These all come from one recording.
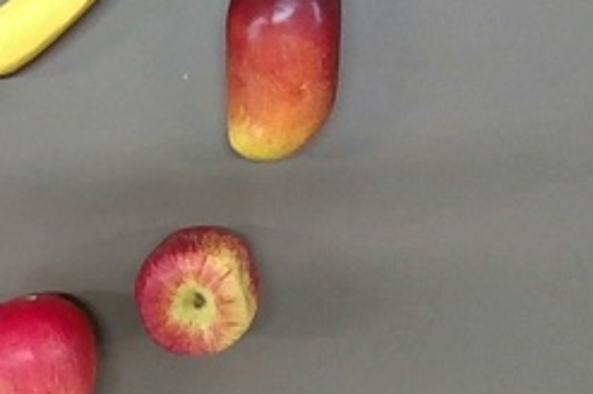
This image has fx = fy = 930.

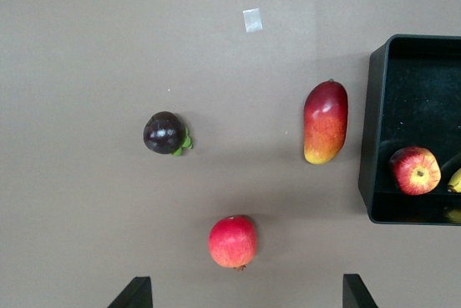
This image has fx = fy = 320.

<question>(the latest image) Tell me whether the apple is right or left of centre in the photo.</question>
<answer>right</answer>
